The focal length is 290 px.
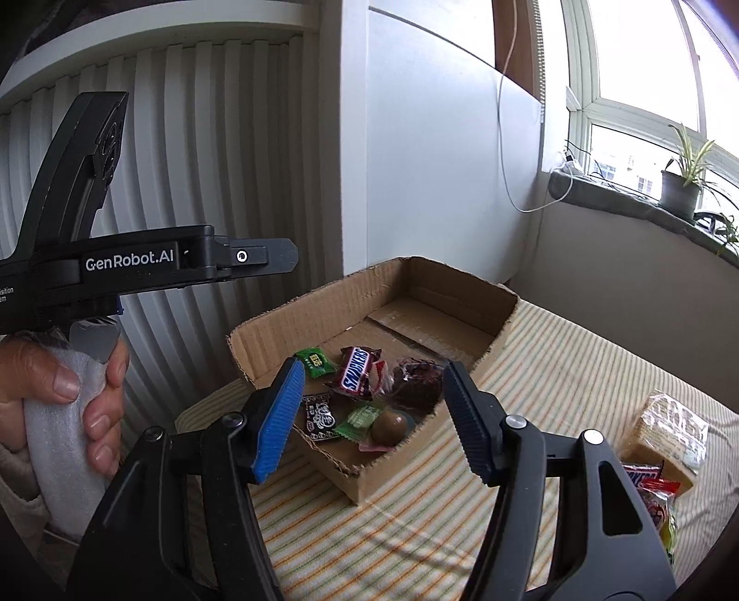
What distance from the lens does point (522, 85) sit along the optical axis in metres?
0.53

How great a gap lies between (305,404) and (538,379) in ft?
0.77

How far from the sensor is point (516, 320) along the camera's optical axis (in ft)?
1.13

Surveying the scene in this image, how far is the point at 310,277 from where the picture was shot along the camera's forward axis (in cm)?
39.1

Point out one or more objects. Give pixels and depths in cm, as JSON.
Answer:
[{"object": "cream striped cloth", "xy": [415, 522], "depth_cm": 14.0}]

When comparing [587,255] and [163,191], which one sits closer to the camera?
[163,191]

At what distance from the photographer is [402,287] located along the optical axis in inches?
15.03

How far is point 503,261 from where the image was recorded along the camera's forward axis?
2.168 ft

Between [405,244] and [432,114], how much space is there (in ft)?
0.60

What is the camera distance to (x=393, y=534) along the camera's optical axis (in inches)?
5.21

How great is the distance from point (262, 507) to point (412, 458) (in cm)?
11.5

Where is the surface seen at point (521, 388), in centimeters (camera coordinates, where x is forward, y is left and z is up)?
(24.5, -15.0, -9.6)

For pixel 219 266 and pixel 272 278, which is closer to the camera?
pixel 219 266

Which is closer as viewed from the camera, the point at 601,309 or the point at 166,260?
the point at 166,260

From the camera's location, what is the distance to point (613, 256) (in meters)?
0.53

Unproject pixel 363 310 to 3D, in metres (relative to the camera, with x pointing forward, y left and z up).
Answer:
(0.339, 0.009, -0.022)

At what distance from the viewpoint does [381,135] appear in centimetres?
28.1

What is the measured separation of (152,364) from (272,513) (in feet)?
1.03
